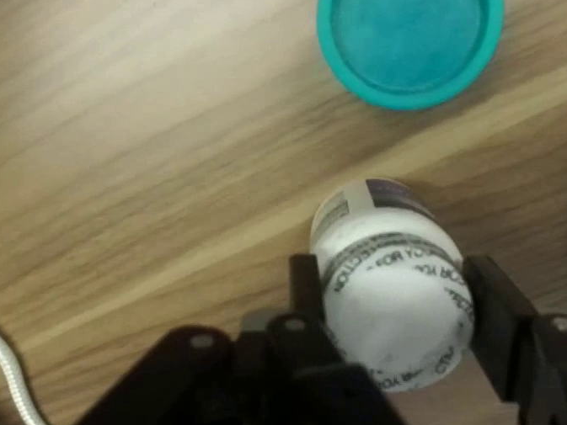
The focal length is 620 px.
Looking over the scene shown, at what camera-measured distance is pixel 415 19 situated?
0.175 metres

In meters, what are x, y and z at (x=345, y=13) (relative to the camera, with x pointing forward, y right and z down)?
(0.177, 0.018, -0.057)

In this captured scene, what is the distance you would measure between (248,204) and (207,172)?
0.066 feet

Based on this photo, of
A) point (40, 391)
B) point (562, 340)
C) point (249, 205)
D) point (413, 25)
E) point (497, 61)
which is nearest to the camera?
point (562, 340)

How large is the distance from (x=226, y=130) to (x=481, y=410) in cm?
15.3

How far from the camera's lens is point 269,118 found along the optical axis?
23.5cm

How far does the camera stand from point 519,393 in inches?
5.30

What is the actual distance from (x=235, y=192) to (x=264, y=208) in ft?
0.042

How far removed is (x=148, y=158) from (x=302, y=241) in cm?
6.9

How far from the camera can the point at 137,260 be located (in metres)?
0.253

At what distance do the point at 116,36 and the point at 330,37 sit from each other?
0.100m

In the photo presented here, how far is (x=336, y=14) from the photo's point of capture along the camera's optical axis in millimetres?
175

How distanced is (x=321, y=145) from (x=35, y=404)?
17.1 centimetres

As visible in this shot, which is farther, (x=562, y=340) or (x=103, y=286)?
(x=103, y=286)

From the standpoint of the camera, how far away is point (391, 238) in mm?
162

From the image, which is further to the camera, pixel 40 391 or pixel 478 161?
pixel 40 391

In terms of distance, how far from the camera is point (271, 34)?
22.8 centimetres

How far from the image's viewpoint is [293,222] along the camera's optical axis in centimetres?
24.3

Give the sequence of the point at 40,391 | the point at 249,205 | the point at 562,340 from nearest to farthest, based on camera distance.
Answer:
1. the point at 562,340
2. the point at 249,205
3. the point at 40,391

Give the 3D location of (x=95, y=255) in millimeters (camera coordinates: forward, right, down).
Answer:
(255, -78, 18)

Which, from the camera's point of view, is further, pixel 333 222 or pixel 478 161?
pixel 478 161

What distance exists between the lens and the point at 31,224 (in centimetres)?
25.5

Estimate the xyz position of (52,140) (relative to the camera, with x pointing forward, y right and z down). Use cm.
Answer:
(24.6, -9.2, -2.9)
